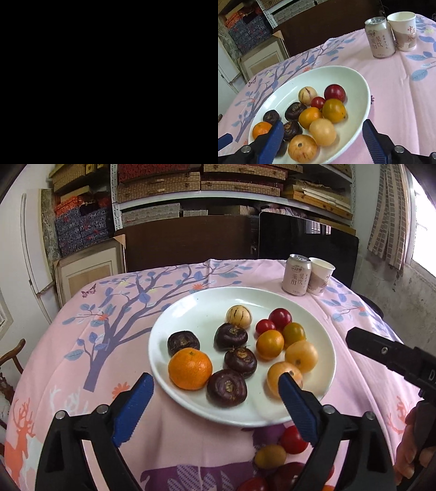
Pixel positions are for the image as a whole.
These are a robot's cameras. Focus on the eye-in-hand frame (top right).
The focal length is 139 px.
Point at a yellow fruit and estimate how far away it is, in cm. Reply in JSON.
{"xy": [323, 132], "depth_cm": 17.8}
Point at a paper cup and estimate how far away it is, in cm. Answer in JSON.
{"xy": [403, 31], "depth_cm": 25.1}
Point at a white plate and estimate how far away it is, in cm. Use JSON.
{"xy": [345, 76], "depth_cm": 28.2}
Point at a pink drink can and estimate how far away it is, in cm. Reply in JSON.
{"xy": [379, 37], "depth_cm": 27.9}
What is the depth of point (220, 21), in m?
1.146
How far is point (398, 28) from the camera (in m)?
0.254
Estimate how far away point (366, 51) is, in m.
0.366
